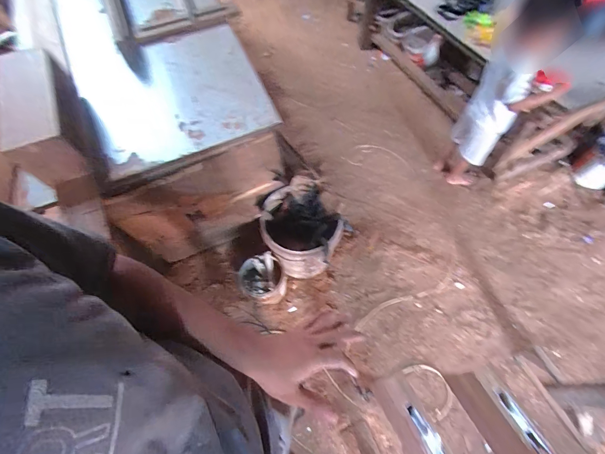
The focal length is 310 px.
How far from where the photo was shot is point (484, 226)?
1516 mm

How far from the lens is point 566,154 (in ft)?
4.827

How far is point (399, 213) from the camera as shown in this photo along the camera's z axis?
162.5 cm

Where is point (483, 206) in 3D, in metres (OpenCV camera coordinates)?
(0.903, -0.102, 1.557)

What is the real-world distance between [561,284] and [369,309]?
0.841m

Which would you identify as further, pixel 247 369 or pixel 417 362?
pixel 417 362

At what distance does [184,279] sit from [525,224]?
1.632 meters

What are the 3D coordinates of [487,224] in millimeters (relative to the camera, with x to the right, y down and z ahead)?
(902, -10, 1517)

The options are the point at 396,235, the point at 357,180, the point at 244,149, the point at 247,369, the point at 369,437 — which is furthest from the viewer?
the point at 357,180

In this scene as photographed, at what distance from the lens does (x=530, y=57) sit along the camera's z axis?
972 millimetres

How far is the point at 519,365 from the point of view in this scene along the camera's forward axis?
1.218 meters

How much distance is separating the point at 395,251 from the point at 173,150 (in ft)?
3.565

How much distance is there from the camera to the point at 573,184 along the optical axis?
1508mm

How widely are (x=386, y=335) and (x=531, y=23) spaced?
116.1 centimetres

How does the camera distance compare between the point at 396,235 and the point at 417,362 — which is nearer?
the point at 417,362

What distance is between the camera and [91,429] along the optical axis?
18.4cm

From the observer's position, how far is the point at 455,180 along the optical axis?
162.6cm

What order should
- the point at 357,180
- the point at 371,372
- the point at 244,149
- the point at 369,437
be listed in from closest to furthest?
1. the point at 244,149
2. the point at 369,437
3. the point at 371,372
4. the point at 357,180

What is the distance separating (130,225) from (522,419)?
1.142 m

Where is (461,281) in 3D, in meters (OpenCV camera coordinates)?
(0.718, 0.245, 1.405)

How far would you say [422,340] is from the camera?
1.308m

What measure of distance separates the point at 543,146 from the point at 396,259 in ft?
2.749

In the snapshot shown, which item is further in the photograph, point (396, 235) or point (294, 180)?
point (396, 235)
